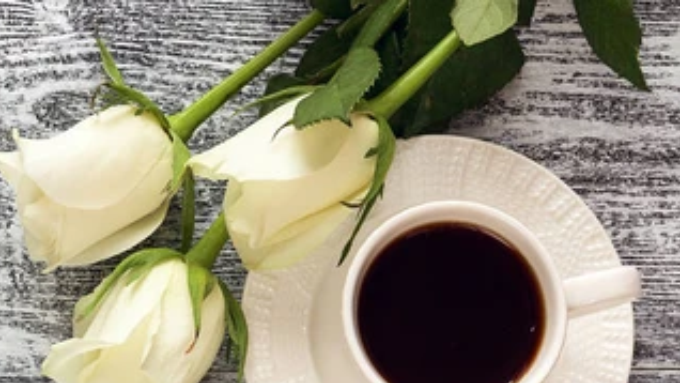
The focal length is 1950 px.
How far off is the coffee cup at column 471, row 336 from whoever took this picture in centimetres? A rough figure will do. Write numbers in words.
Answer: seventy-three centimetres
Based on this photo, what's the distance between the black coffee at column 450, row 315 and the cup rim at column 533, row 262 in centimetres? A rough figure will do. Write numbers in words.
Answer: four centimetres
